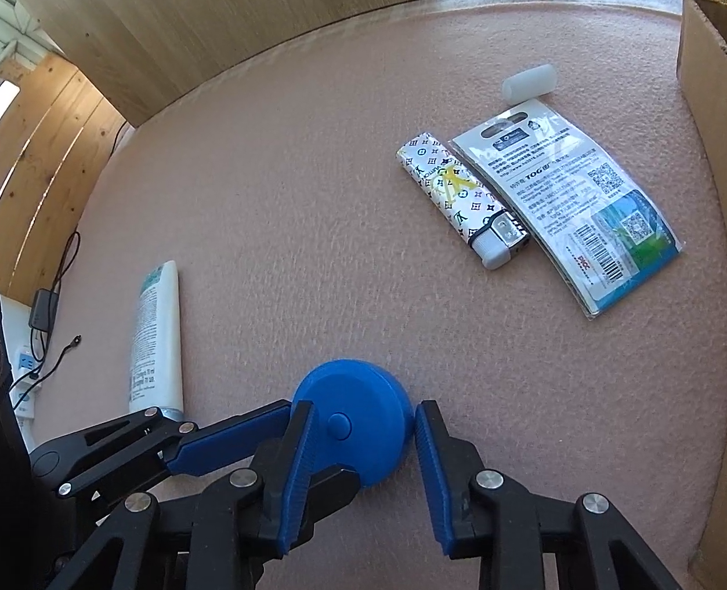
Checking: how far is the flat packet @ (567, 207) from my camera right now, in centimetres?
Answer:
12.7cm
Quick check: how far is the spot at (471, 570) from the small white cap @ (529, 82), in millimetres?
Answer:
226mm
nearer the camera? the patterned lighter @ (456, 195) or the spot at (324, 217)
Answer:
the patterned lighter @ (456, 195)
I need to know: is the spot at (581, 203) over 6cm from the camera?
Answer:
yes
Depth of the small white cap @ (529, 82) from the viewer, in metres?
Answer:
0.148m
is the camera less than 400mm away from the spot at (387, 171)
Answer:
yes
